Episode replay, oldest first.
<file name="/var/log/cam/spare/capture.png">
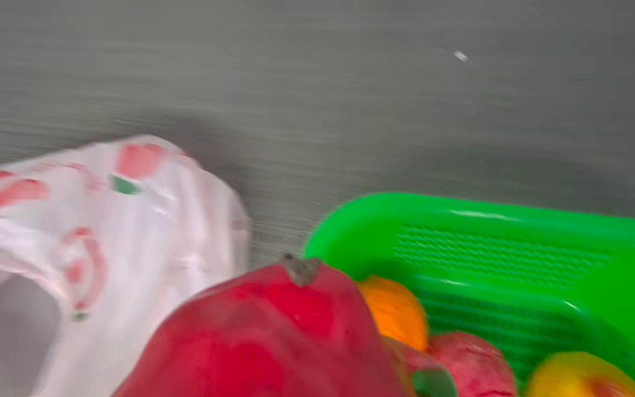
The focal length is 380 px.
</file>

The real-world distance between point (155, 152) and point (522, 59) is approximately 37 centimetres.
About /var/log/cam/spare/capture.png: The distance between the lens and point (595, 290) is 32 centimetres.
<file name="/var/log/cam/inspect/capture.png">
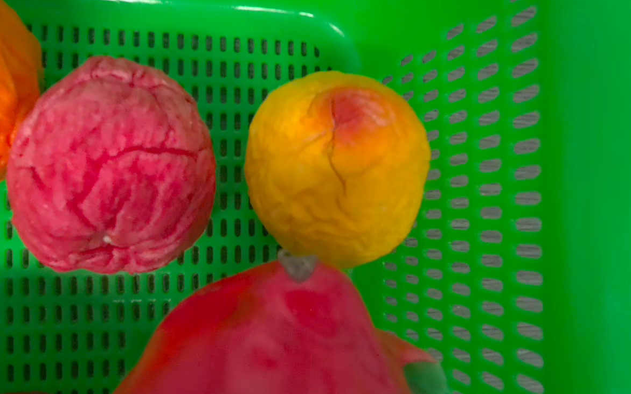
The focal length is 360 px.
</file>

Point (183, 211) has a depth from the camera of 11 centimetres.
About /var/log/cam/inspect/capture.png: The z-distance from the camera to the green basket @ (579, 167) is 11 centimetres.
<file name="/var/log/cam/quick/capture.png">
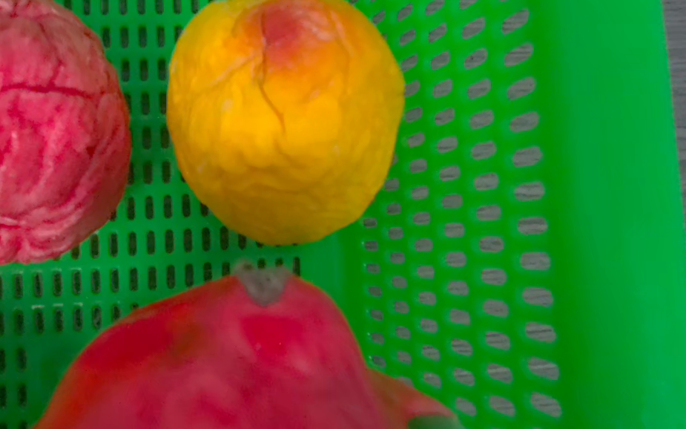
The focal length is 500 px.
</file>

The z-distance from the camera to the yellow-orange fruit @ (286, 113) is 12 centimetres.
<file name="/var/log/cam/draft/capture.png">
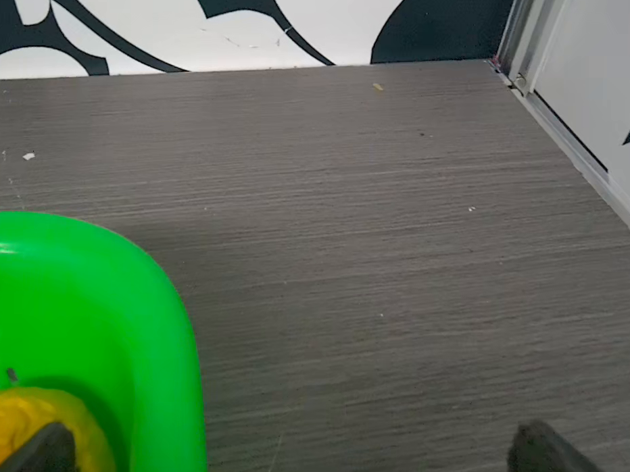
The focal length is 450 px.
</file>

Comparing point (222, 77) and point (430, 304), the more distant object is point (222, 77).
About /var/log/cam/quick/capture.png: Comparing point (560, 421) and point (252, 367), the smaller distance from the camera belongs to point (252, 367).
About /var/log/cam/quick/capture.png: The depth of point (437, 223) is 15 centimetres.
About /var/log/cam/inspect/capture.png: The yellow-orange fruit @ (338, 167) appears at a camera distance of 11 centimetres.
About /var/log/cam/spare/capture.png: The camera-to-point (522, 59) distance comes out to 42 centimetres.
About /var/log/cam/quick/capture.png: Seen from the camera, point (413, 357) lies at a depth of 16 centimetres.
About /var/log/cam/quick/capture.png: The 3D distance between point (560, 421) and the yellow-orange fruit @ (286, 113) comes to 9 centimetres.
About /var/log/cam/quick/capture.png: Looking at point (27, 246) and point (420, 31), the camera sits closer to point (27, 246).
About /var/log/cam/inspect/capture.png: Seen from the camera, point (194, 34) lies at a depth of 17 centimetres.
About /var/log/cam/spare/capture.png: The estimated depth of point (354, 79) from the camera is 43 centimetres.
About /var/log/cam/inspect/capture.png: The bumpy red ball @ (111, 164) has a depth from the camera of 9 centimetres.
